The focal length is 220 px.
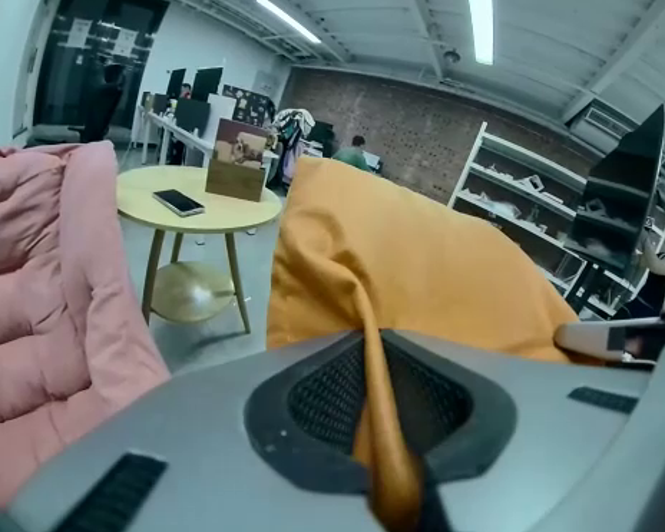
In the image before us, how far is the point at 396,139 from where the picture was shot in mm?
3095

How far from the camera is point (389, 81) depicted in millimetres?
2826

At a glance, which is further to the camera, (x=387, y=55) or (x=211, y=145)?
(x=387, y=55)

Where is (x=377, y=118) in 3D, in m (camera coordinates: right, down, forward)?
(0.733, -2.560, 3.147)

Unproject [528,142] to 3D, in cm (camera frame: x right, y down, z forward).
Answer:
(280.6, -169.5, 202.0)

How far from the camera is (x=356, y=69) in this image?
2978 mm

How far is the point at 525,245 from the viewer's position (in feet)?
7.290

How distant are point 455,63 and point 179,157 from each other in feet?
13.408

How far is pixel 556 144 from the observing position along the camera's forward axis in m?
1.777

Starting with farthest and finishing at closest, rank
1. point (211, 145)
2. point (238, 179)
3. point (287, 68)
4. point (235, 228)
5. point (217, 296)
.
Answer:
point (287, 68), point (211, 145), point (217, 296), point (238, 179), point (235, 228)

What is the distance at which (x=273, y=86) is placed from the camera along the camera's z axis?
12.338ft

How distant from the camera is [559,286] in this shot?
191.1 cm

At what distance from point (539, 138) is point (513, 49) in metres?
1.398

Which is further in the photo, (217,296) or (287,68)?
(287,68)

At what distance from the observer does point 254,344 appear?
107.6 centimetres

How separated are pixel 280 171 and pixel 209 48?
3.293 metres

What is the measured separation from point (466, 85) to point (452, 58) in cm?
108.3
